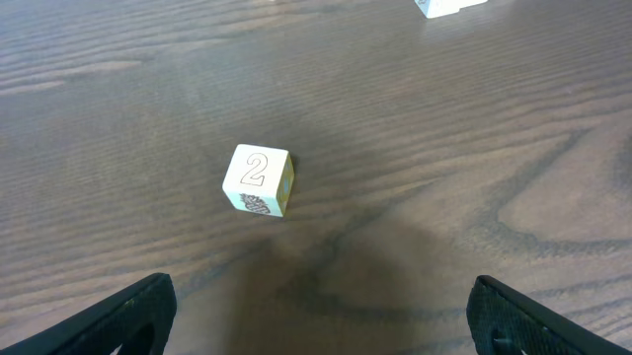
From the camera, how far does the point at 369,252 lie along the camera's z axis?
0.592ft

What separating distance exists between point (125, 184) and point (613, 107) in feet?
1.090

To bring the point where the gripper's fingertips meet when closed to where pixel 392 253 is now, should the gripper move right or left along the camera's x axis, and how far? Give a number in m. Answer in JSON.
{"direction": "right", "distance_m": 0.042}

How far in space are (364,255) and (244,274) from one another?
68 millimetres

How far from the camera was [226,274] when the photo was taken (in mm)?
179

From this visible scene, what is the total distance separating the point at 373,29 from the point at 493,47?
9.5cm

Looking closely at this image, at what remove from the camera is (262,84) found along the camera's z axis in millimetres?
244

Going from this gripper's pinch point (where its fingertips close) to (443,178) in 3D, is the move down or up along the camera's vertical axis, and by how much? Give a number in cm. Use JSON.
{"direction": "up", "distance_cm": 3.3}

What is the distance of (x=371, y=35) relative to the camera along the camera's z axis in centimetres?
26.3

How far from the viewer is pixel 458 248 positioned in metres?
0.179

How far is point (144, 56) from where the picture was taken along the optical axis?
26.7cm

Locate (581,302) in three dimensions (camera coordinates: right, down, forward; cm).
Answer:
(13.5, 6.4, 16.3)

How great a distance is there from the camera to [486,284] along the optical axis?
3.41 inches

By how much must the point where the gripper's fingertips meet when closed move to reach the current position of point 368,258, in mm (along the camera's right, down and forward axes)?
(29, 12, 84)

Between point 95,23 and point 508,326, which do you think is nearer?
point 508,326

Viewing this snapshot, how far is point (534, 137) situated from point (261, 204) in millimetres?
182

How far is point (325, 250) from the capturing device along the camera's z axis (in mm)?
182

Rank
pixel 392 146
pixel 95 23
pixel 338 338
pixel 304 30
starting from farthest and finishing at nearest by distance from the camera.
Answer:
pixel 95 23 → pixel 304 30 → pixel 392 146 → pixel 338 338

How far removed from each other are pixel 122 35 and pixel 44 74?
0.070 m

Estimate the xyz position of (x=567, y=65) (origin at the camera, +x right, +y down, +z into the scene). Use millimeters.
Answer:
(186, -84, 237)

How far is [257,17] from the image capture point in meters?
0.283

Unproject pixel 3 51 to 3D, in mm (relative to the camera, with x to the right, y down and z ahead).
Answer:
(-277, -111, 280)

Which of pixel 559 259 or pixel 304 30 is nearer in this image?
pixel 559 259

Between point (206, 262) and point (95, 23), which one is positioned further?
point (95, 23)

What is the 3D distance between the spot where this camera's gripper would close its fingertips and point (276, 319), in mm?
85

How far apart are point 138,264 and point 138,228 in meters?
0.023

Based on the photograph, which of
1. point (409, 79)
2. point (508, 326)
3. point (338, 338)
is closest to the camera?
point (508, 326)
